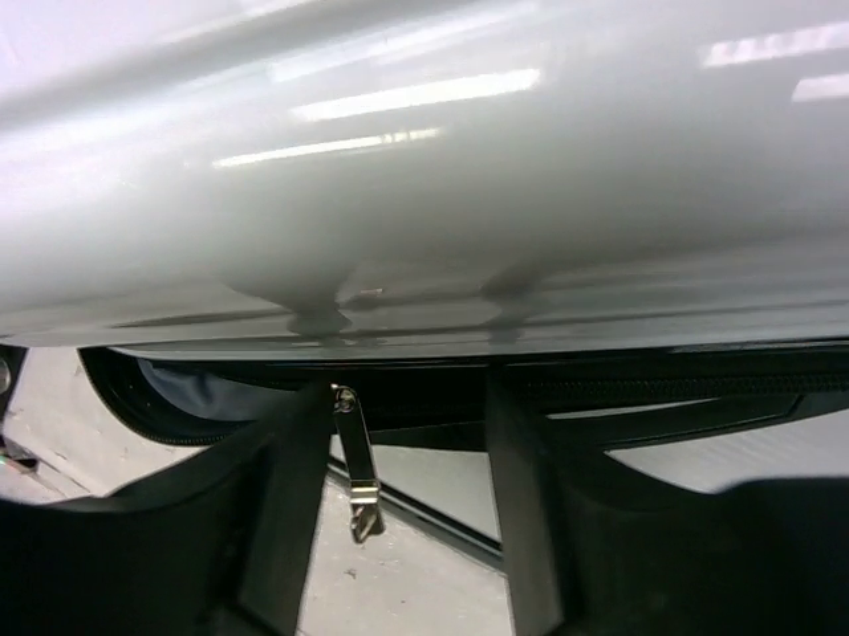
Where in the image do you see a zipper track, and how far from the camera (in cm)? (663, 391), 16.7 cm
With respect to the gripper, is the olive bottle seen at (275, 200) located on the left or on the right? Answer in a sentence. No olive bottle in view, so I can't say.
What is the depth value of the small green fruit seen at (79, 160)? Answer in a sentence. I don't see the small green fruit anywhere in the frame.
